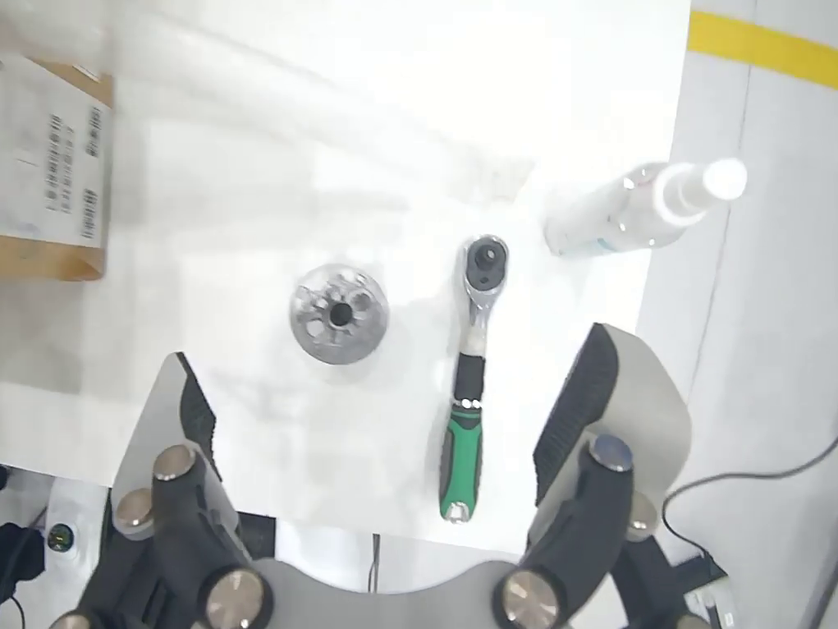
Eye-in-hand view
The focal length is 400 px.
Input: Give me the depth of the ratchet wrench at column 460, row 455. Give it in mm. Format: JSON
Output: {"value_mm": 278}
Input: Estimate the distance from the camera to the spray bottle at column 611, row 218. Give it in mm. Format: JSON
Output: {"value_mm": 183}
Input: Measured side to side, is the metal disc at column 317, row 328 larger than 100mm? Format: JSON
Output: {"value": false}
